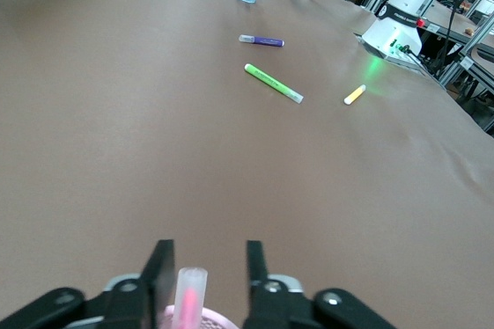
Query: Please give the horizontal and the vertical move that line up the jaws with the marker @ (188, 303). (in inches)
Result: 0.3 in left and 0.5 in down, roughly.
Query: what depth is the marker @ (188, 303) at
(in inches)
Result: The marker @ (188, 303) sits about 5.9 in away.
